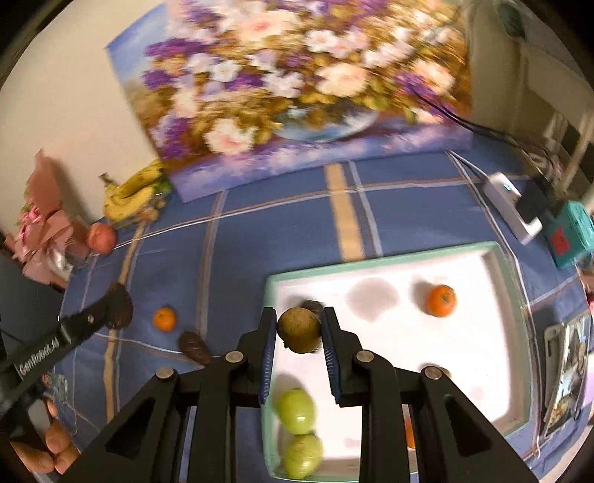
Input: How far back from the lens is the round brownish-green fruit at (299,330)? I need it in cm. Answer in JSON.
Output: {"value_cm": 12}
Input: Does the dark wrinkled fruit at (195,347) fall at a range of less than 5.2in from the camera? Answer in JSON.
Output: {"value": false}
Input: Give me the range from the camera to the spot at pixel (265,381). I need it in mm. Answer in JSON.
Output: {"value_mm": 73}
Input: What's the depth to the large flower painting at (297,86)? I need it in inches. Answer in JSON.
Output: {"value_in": 11}
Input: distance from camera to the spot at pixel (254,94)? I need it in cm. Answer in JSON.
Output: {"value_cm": 28}
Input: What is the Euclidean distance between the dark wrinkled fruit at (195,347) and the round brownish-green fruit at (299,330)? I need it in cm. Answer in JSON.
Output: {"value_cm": 19}
